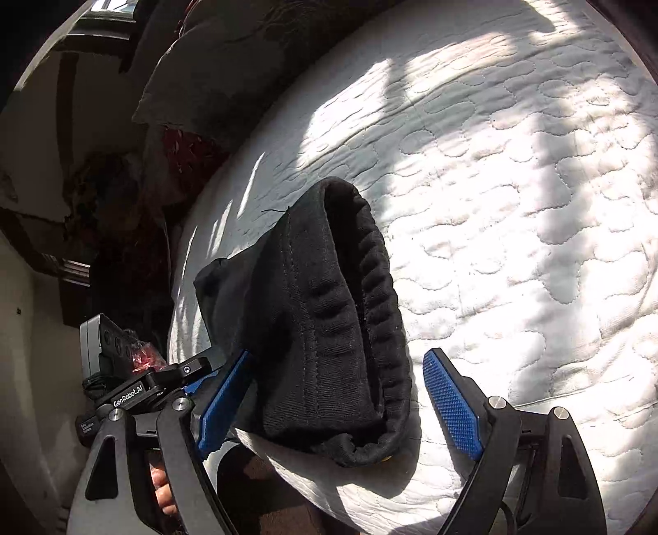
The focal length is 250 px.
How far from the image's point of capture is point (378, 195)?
5.61 inches

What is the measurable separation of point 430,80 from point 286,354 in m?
0.194

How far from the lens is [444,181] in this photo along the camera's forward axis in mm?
113

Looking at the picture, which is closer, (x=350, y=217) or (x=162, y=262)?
(x=350, y=217)

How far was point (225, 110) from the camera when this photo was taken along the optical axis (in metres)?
0.368

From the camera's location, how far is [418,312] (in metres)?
0.115

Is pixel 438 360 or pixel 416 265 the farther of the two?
pixel 416 265

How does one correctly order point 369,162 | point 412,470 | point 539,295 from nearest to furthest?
point 539,295
point 412,470
point 369,162

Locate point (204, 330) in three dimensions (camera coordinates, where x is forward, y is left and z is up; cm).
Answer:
(32.1, 18.6, -7.0)

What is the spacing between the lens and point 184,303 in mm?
452

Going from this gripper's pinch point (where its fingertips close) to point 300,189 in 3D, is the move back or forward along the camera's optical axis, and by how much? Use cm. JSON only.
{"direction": "forward", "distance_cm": 7.5}

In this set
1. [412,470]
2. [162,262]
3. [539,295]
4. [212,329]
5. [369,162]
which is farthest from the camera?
[162,262]

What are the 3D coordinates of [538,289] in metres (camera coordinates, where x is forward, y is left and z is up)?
(0.076, -0.080, -0.003)

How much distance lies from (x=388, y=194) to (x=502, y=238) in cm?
7.0

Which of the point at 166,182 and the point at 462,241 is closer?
the point at 462,241

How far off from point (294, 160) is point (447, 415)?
23.1 centimetres

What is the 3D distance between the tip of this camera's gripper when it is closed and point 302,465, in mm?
124

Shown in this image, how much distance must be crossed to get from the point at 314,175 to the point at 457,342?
0.163 meters

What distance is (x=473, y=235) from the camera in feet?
0.328

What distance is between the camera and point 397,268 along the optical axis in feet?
0.419

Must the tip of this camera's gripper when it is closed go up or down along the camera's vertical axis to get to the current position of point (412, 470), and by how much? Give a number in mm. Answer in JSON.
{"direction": "down", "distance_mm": 61}

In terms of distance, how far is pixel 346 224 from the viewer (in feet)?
0.414

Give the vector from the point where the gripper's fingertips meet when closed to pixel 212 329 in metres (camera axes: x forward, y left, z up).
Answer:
(0.068, 0.106, -0.005)

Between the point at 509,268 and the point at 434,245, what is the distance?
39 mm

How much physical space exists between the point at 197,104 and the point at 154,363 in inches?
25.54

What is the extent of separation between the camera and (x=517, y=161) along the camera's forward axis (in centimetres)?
8.5

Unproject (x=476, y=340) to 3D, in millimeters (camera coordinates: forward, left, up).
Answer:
(93, -60, -25)
